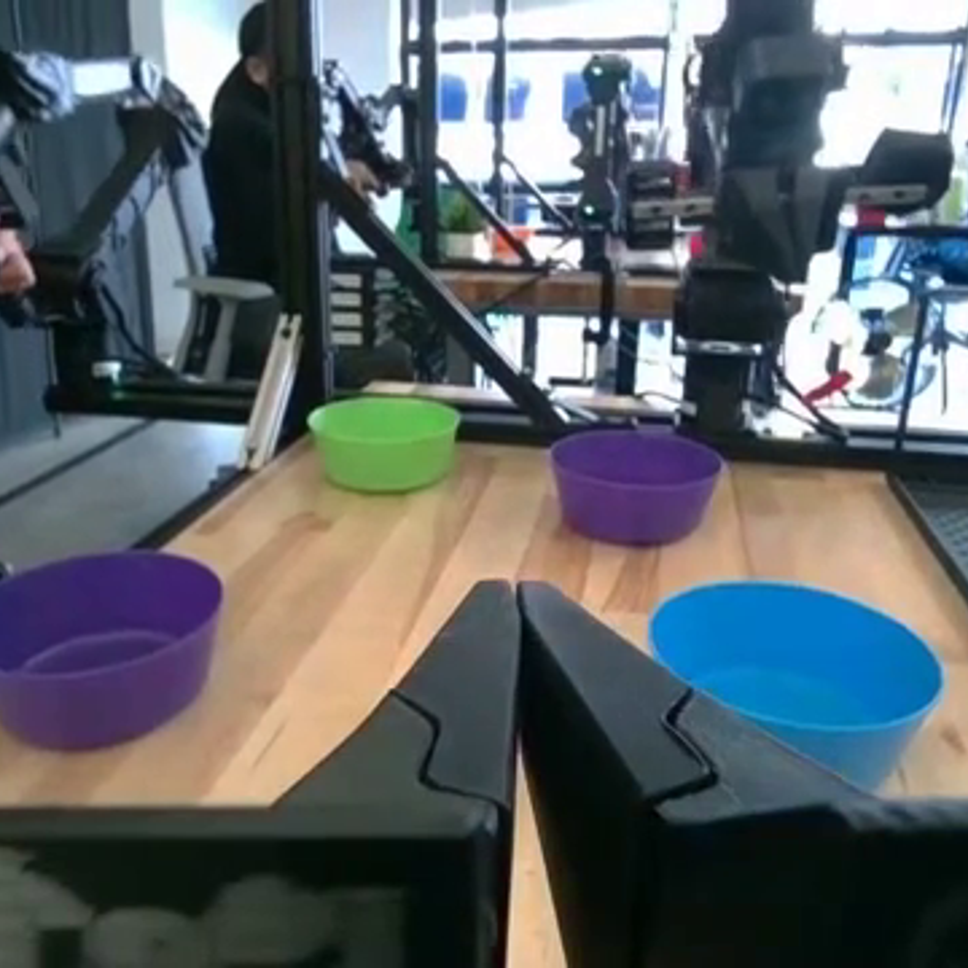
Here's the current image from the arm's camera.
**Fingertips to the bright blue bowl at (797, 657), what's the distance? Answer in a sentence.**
The distance separating the bright blue bowl at (797, 657) from the fingertips is 35.6 centimeters.

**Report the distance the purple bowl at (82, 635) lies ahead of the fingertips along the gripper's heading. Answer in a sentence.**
In the gripper's forward direction, the gap from the tips to the purple bowl at (82, 635) measures 29.7 centimeters.

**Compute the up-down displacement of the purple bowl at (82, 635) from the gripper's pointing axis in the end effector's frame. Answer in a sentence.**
In the end effector's frame, the purple bowl at (82, 635)'s up/down displacement from the approach line is 17.8 centimeters down.

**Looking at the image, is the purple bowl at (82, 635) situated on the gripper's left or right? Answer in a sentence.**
Measured against the claw, the purple bowl at (82, 635) lies left.

